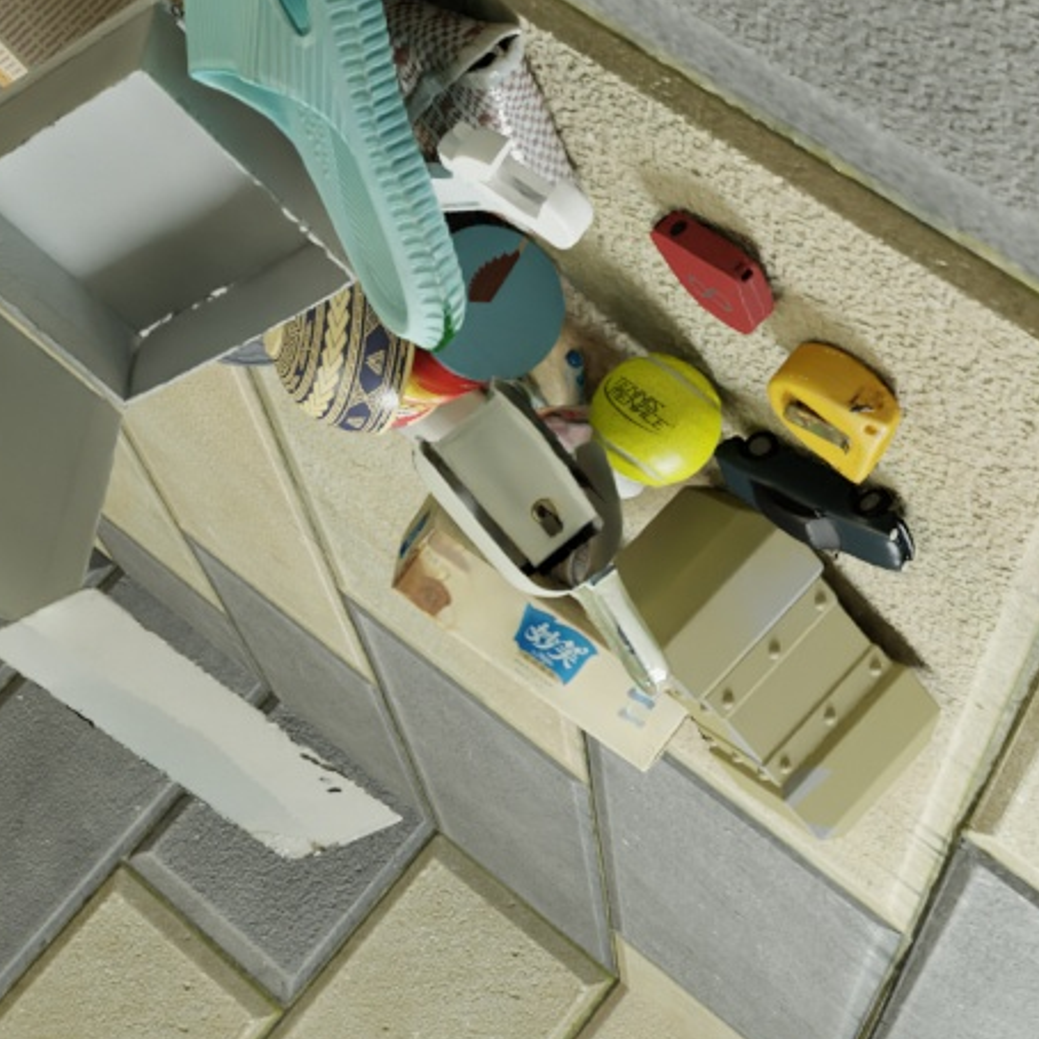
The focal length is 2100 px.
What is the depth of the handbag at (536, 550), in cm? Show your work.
Edges: (425, 425), (669, 684)
Physical span ≈ 18.0 cm
Span in pixels = √((669 − 425)² + (684 − 425)²) = 356 px
Depth = focal length × physical span ÷ span in pixels = 2100 × 18.0 ÷ 356 = 106.2 cm
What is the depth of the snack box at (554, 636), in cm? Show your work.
Edges: (401, 538), (673, 738)
Physical span ≈ 22.6 cm
Span in pixels = √((673 − 401)² + (738 − 538)²) = 338 px
Depth = focal length × physical span ÷ span in pixels = 2100 × 22.6 ÷ 338 = 140.4 cm
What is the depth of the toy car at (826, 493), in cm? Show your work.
Edges: (715, 455), (914, 547)
Physical span ≈ 10.9 cm
Span in pixels = √((914 − 715)² + (547 − 455)²) = 219 px
Depth = focal length × physical span ÷ span in pixels = 2100 × 10.9 ÷ 219 = 104.5 cm
